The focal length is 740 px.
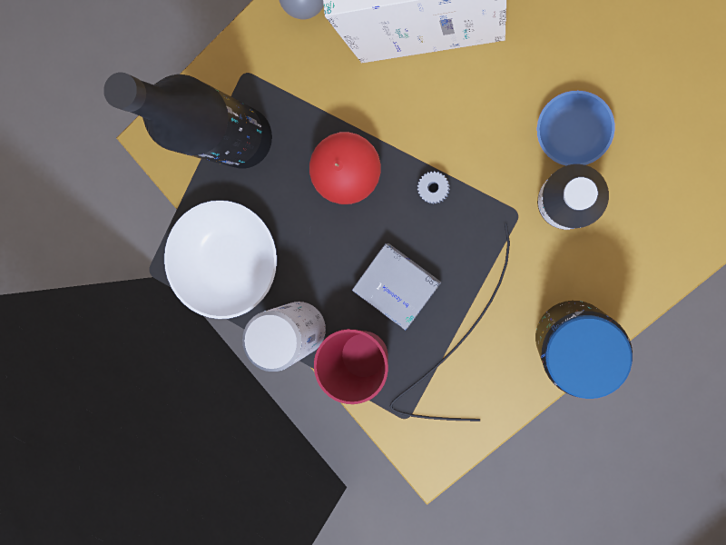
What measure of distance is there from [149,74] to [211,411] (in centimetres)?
79.0

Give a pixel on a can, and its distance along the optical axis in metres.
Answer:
[283, 335], 0.788 metres

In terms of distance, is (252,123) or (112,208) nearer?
(252,123)

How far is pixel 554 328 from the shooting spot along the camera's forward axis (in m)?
0.728

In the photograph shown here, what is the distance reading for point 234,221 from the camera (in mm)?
908

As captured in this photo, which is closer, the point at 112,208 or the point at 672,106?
the point at 672,106

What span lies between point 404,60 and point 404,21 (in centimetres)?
13.6

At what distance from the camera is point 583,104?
2.728ft

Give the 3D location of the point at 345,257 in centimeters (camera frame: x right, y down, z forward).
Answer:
(-2.2, -1.8, 89.7)

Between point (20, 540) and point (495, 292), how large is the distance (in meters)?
0.602

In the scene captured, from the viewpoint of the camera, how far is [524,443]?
5.117 feet

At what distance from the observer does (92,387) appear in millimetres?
1133

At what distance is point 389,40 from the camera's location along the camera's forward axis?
0.799 metres

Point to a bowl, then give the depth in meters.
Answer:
[220, 259], 0.922 meters

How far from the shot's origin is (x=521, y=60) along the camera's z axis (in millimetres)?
849

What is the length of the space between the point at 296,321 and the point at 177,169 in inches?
10.93

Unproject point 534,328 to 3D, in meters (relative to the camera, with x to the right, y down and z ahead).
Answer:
(0.200, 0.065, 0.860)

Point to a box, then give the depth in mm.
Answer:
[396, 286], 857 mm

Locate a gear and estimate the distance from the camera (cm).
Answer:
(426, 183), 85.6 cm

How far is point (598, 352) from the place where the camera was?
2.315 ft
